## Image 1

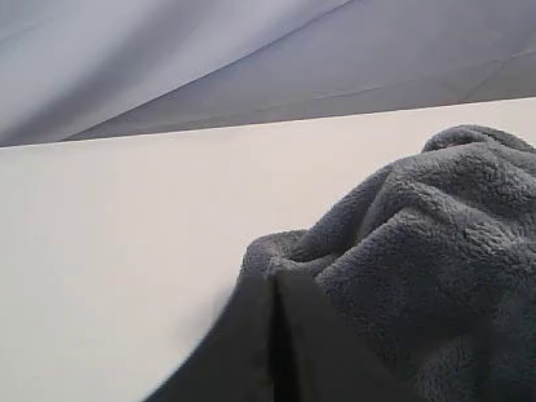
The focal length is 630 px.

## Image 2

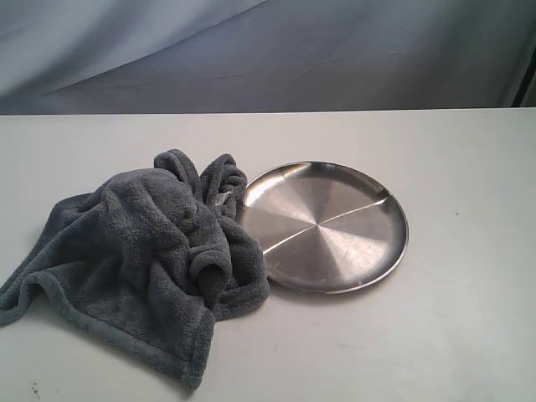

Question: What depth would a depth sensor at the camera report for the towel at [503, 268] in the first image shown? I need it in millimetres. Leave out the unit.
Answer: 312

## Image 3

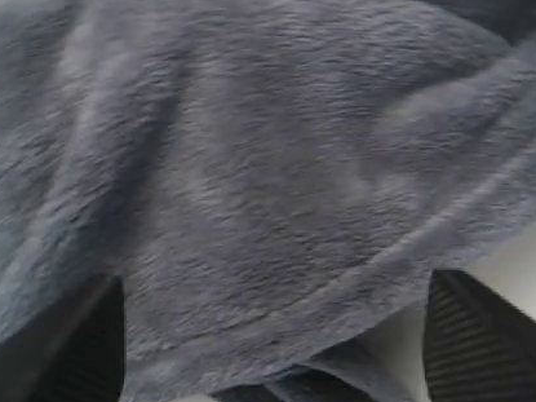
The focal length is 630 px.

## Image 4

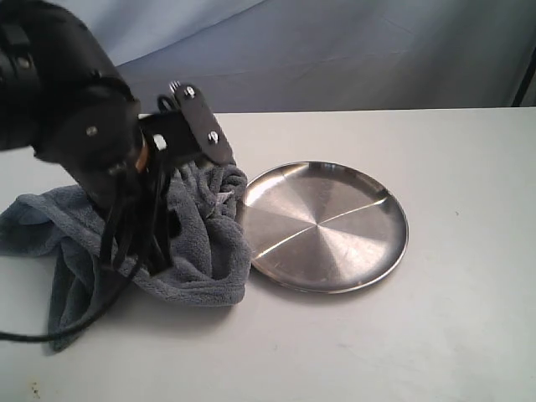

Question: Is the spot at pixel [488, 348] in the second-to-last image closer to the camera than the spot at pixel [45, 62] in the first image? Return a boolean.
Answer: True

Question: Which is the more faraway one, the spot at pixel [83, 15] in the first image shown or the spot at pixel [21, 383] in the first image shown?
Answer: spot at pixel [83, 15] in the first image shown

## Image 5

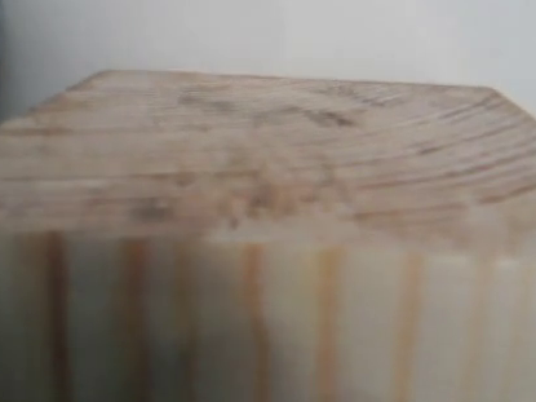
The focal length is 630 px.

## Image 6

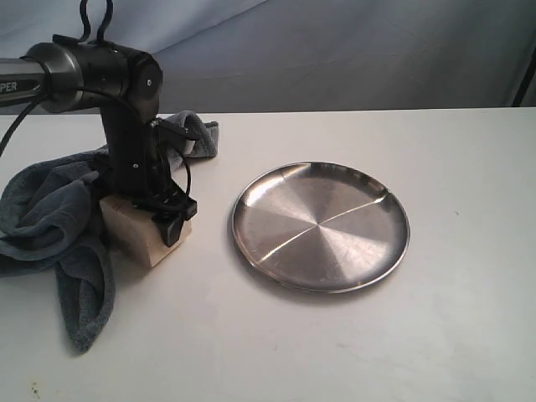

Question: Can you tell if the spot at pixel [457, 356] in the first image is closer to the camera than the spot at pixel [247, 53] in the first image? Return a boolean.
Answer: True

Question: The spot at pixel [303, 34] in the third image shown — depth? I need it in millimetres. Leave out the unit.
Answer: 194

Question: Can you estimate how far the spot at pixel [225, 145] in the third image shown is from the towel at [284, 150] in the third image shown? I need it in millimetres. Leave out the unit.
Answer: 19

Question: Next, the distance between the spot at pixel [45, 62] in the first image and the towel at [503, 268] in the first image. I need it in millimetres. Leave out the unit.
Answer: 912

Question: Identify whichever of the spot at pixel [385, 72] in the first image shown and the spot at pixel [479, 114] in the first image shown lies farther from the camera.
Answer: spot at pixel [385, 72] in the first image shown

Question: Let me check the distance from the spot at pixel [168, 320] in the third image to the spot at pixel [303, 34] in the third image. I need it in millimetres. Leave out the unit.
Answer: 101

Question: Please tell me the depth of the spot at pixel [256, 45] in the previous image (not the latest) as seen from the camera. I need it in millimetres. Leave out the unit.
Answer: 136

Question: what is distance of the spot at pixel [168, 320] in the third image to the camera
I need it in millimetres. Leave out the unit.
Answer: 210

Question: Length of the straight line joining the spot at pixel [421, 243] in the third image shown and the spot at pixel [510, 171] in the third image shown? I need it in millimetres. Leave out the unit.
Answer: 37

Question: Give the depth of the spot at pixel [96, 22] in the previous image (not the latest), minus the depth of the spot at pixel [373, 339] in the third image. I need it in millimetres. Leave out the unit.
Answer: -140

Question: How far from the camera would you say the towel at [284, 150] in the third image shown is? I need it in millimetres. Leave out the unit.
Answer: 201

